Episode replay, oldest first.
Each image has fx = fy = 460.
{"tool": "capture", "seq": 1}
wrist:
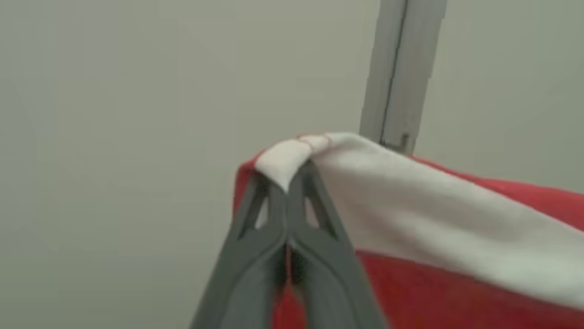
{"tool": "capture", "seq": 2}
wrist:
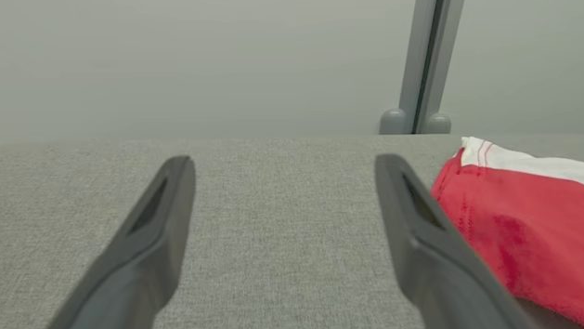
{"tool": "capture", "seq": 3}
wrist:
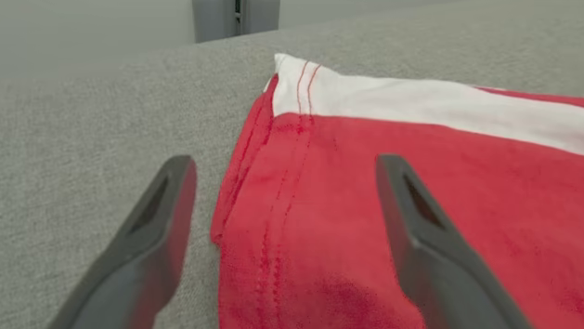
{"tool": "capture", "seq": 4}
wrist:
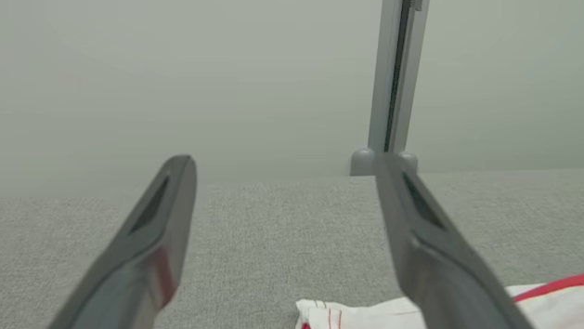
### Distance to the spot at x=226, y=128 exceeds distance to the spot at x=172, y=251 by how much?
~638 mm

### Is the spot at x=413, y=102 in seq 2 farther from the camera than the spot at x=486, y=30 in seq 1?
yes

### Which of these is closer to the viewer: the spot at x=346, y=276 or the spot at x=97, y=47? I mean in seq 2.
the spot at x=346, y=276

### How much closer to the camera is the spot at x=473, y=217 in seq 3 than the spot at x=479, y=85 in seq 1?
351 mm

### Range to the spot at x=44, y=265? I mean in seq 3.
~158 mm

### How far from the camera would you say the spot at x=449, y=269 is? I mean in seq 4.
~74 mm

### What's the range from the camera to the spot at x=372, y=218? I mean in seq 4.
~371 mm

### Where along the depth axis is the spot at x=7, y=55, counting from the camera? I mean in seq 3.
~509 mm

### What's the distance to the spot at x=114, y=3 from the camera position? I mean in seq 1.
~414 mm

